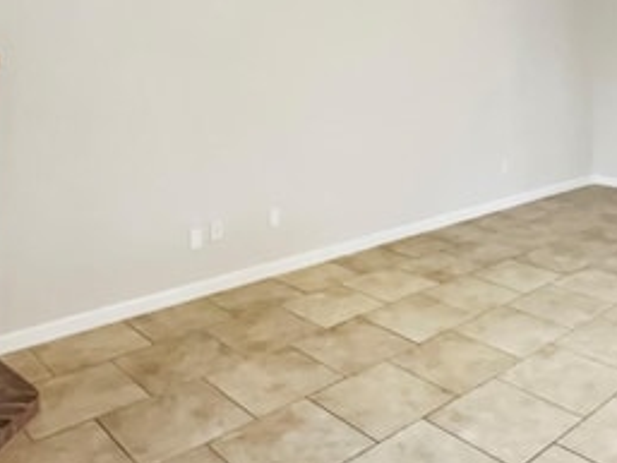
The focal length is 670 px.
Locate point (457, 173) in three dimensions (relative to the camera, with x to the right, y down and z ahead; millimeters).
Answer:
(1290, -501, 5562)

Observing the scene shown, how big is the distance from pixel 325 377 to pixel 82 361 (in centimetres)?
117

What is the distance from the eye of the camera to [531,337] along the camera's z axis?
134 inches

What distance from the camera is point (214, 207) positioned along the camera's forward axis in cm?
414

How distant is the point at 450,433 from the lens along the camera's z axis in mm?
2632

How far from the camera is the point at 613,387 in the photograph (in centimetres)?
285

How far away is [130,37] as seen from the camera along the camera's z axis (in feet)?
12.0

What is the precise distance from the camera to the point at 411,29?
4953 mm

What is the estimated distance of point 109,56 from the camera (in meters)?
3.60

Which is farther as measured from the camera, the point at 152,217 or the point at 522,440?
the point at 152,217

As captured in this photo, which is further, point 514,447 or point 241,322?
point 241,322

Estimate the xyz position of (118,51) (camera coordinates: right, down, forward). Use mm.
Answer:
(-970, -962, 3629)

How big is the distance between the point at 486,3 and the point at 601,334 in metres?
3.30

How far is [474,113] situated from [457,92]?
299mm

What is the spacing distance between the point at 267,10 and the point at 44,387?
241 centimetres

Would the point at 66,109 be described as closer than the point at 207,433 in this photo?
No

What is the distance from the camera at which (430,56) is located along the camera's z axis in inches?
202

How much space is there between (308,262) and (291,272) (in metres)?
0.17

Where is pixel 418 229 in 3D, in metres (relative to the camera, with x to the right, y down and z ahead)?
(0.91, -0.03, 5.33)

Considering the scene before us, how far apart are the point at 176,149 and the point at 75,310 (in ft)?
3.27

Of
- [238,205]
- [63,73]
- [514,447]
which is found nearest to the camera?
[514,447]

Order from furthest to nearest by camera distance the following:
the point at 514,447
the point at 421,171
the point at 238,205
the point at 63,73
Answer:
the point at 421,171 > the point at 238,205 > the point at 63,73 > the point at 514,447

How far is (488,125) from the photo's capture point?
573 centimetres
